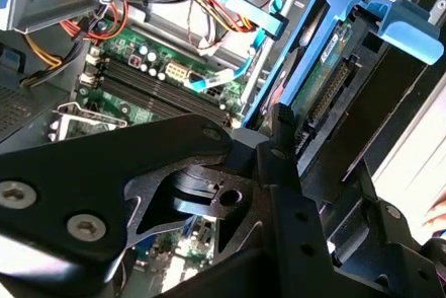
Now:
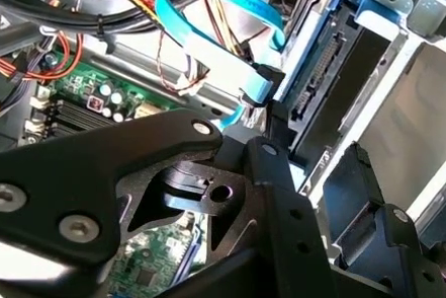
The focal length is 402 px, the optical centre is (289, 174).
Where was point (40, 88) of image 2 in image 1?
[92, 49]
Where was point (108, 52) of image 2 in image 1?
[146, 20]
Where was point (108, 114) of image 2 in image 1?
[145, 69]
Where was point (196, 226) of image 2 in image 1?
hidden
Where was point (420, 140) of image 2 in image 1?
hidden
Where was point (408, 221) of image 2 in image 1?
on the gripper
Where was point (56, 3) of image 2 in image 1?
out of view
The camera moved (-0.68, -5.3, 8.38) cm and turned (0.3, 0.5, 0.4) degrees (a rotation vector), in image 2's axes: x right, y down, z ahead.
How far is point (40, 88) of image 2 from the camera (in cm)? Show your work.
Same point in image 1: (92, 49)
Lens distortion: small
Corrected for the turn = (92, 49) rotated by (-0.3, -0.5, -0.4) degrees = (87, 52)
Parallax in x = 87 - 40 = 47 px
Pixels from centre = 87 - 289 = -202 px
Depth = (focal length * move right - pixels from centre * move ahead) / parallax = (402 * (-0.68) - (-202) * 8.38) / 47 = (-273.36 - (-1692.76)) / 47 = 1419.4 / 47 = 30.2 cm
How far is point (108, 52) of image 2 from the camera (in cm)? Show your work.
Same point in image 1: (146, 20)
Lens distortion: small
Corrected for the turn = (146, 20) rotated by (-0.3, -0.5, -0.4) degrees = (141, 23)
Parallax in x = 141 - 108 = 33 px
Pixels from centre = 141 - 289 = -148 px
Depth = (focal length * move right - pixels from centre * move ahead) / parallax = (402 * (-0.68) - (-148) * 8.38) / 33 = (-273.36 - (-1240.24)) / 33 = 966.88 / 33 = 29.3 cm
